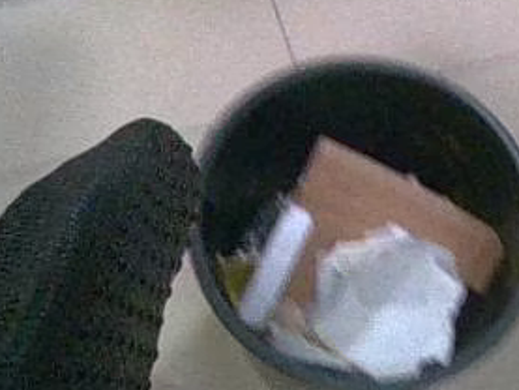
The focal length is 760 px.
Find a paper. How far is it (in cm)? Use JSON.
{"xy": [388, 287], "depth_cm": 59.1}
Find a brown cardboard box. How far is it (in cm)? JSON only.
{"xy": [351, 194], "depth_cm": 61.1}
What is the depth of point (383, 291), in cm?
58.9
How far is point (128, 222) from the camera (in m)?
0.081
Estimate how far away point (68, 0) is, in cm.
87.8
